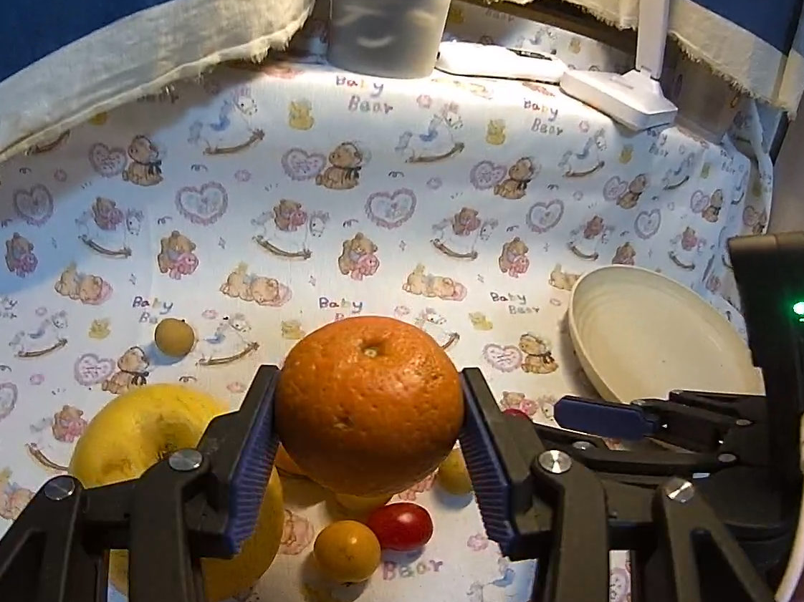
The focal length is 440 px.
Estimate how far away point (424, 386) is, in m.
0.096
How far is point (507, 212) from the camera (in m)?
0.332
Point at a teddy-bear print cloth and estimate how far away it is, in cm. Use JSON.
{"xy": [277, 200], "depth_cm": 29.4}
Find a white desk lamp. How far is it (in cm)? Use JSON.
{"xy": [631, 96], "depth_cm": 29.2}
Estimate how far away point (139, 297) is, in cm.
28.0
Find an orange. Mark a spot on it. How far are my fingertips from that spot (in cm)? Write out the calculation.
Where the fingertips would meet: at (363, 378), depth ≈ 13.1 cm
Orange: at (368, 394), depth ≈ 9.3 cm
Ahead = object depth − fingertip depth = 9.3 − 13.1 = -3.8 cm
Right of the fingertips ≈ 0.1 cm
Down from the fingertips ≈ -0.6 cm
Total distance = √(ahead² + right² + down²) = √((-3.8)² + 0.1² + (-0.6)²) = 3.8 cm
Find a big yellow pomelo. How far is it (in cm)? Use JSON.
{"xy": [158, 419], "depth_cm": 13.7}
